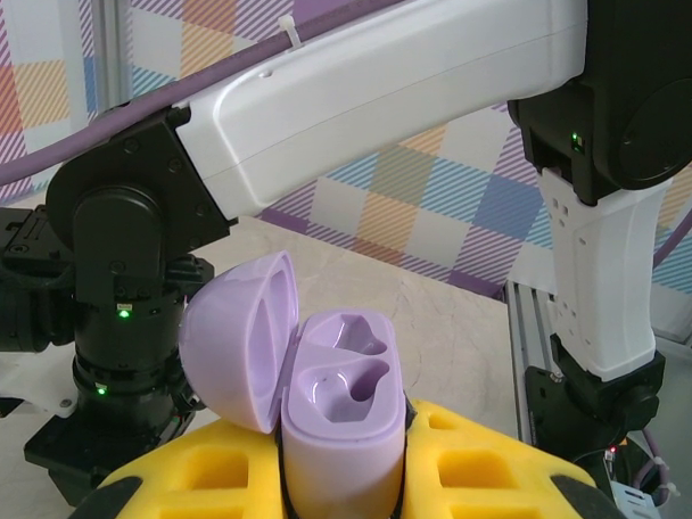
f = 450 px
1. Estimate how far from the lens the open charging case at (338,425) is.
0.065 meters
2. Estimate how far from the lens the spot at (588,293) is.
0.316 meters
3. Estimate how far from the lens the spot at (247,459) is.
0.066 meters
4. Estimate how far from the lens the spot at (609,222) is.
0.268 meters
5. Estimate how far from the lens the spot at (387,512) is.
0.070 meters
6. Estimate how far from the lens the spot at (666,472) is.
0.461 meters
